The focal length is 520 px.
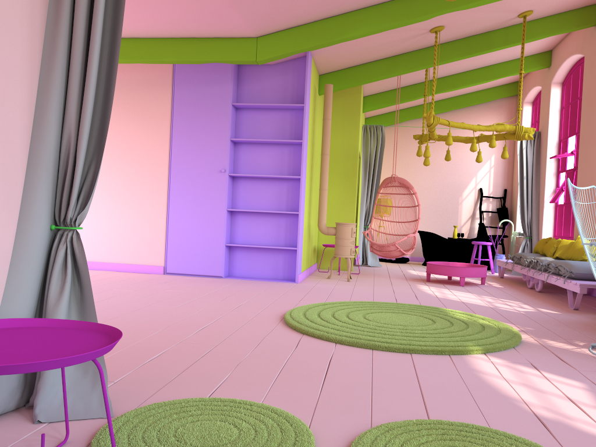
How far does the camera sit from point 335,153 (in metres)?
8.87

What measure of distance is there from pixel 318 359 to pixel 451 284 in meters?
4.95

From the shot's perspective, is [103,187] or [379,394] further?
[103,187]

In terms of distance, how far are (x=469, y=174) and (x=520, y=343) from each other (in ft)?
27.6

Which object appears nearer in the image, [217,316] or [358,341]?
[358,341]

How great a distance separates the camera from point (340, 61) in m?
7.49

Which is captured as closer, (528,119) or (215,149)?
(215,149)

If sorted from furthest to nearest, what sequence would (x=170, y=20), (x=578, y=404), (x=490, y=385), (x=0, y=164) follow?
(x=170, y=20) > (x=490, y=385) > (x=578, y=404) > (x=0, y=164)

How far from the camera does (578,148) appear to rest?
8.40 metres

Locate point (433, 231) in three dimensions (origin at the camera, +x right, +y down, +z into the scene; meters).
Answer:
(3.10, 0.04, 11.82)

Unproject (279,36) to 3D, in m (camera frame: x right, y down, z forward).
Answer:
(-0.21, -2.23, 5.96)

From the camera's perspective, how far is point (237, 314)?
4.47 metres

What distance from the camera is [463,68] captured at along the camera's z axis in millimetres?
9306

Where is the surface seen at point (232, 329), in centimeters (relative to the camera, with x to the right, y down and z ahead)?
(-49, 75, 386)

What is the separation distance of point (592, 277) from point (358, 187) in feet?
16.5

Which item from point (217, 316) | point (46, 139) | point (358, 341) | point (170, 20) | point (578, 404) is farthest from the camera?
point (170, 20)

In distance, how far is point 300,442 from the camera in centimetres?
189

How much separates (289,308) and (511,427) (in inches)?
111

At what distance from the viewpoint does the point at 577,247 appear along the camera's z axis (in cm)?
667

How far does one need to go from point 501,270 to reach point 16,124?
8526mm

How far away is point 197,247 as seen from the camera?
6.95 m

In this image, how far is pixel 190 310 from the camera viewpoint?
14.8 feet

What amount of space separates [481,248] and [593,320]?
547 cm
